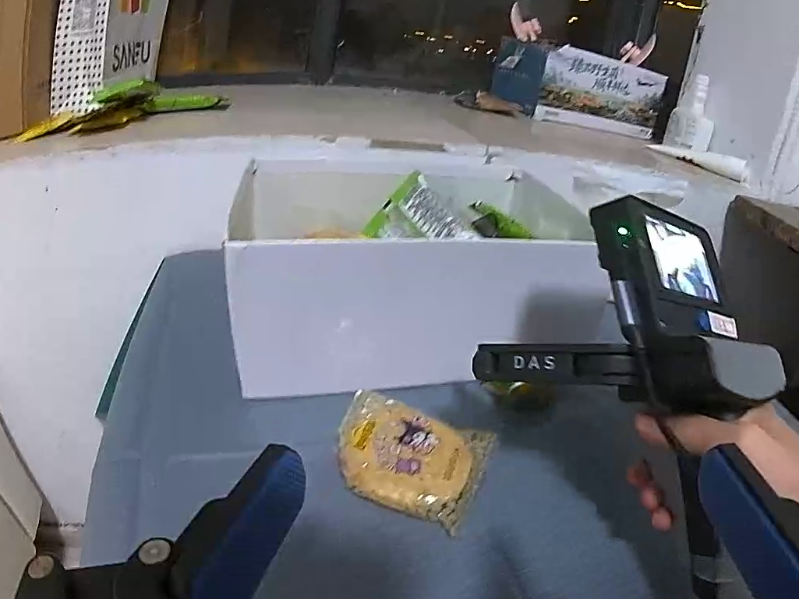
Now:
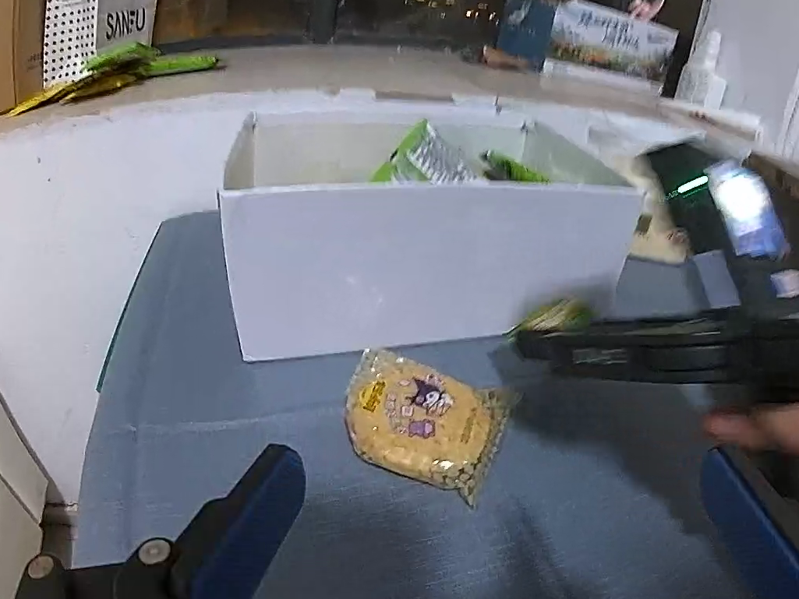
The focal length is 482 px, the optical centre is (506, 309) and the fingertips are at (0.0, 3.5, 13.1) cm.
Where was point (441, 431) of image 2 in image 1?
[425, 469]
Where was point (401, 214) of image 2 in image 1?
[392, 266]
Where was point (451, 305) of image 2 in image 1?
[438, 351]
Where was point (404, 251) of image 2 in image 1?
[395, 301]
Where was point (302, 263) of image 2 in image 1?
[301, 310]
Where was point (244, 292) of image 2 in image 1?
[246, 334]
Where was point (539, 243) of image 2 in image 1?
[522, 295]
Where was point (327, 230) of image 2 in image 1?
[324, 280]
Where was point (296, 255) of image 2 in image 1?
[295, 303]
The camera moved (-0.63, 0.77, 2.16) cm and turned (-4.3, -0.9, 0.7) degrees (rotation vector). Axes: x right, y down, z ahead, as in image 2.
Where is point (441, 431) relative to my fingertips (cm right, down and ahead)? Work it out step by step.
Match in image 1: (425, 469)
Lens distortion: small
With the camera's turn undone = (425, 469) rotated by (4.3, 0.9, -0.7) degrees = (436, 430)
Shift in x = 436 − 441 = -5 px, too small to triangulate
Depth by eye ≈ 24.9 cm
Right of the camera ≈ -3.5 cm
Down from the camera ≈ 6.5 cm
From the fingertips = (right, down, depth) − fingertips = (-3.5, 6.5, 24.9) − (0.0, 3.5, 13.1) = (-3.5, 3.0, 11.8) cm
Would closing now pinch that exact spot? no
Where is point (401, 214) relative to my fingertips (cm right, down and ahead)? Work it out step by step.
Match in image 1: (392, 266)
Lens distortion: too large to triangulate
Depth by eye ≈ 26.5 cm
Right of the camera ≈ -6.0 cm
Down from the camera ≈ -5.4 cm
From the fingertips = (right, down, depth) − fingertips = (-6.0, -5.4, 26.5) − (0.0, 3.5, 13.1) = (-6.0, -8.9, 13.4) cm
Would closing now pinch that exact spot? no
